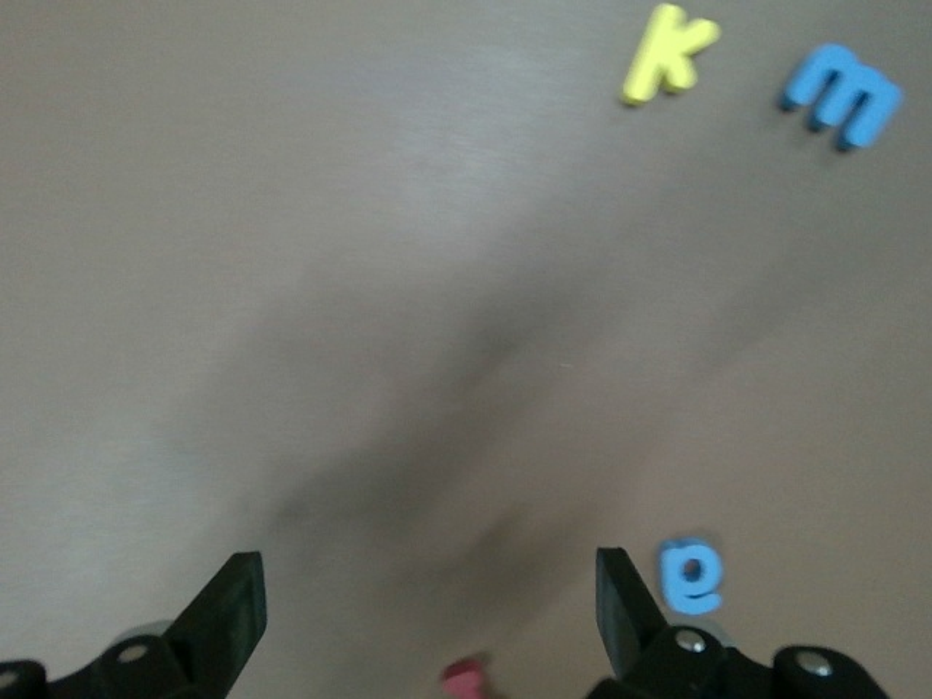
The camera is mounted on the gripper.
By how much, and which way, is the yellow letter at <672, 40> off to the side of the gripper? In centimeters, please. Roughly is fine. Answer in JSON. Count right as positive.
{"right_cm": 8}
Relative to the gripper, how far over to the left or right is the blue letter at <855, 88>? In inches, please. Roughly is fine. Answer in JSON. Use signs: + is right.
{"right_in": 6}
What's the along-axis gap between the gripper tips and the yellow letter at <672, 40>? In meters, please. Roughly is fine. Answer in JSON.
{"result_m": 0.05}
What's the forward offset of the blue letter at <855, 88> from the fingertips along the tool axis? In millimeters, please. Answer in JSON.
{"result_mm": 55}
